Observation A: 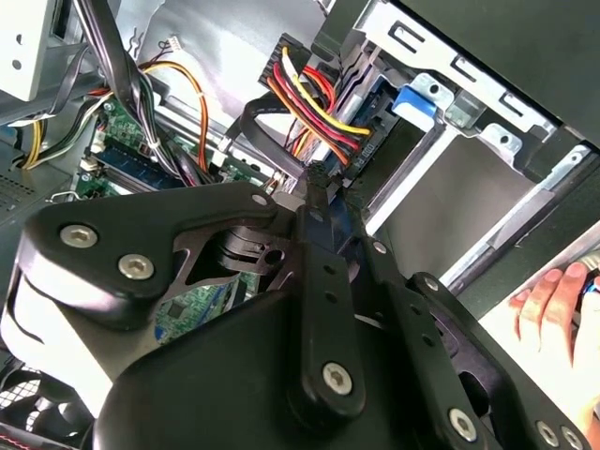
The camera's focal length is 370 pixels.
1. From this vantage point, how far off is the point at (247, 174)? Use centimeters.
32.3 cm, roughly.
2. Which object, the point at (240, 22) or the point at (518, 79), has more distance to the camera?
the point at (240, 22)
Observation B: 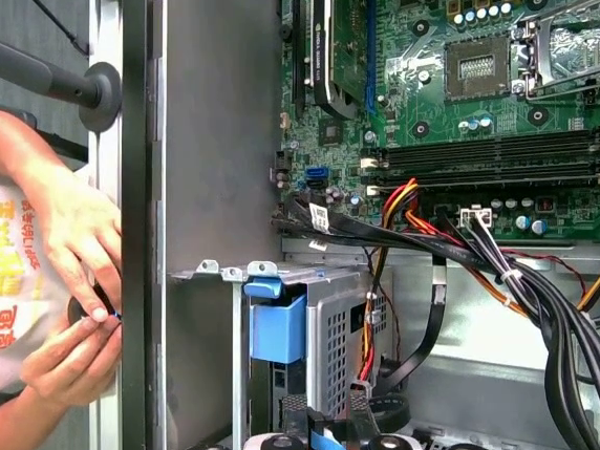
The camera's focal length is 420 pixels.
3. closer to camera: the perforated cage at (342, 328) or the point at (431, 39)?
The perforated cage at (342, 328) sits closer.
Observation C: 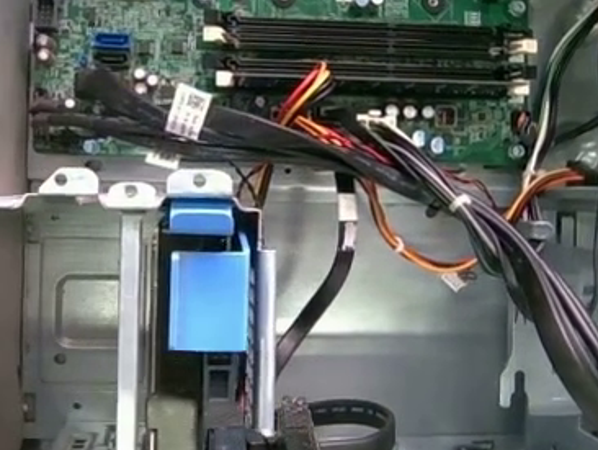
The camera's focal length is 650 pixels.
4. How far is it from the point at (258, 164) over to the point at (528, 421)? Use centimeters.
Looks like 19.6 cm.
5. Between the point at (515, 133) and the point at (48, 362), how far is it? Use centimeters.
I'd say 25.6 cm.
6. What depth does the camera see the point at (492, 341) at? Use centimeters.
The camera is 35.8 cm from the point at (492, 341).
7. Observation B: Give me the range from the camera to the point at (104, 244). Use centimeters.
Somewhere near 44.0 cm.
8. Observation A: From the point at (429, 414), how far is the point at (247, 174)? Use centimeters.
It's about 27.7 cm.
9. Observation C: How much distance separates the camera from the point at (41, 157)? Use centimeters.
Depth: 30.0 cm.
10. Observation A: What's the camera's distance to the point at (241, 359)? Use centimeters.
Approximately 6.7 cm.
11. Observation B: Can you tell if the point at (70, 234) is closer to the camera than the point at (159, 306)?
No.
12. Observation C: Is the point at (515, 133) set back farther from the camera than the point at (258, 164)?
Yes.
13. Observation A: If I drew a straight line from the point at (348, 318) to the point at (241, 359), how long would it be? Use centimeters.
2.5 cm
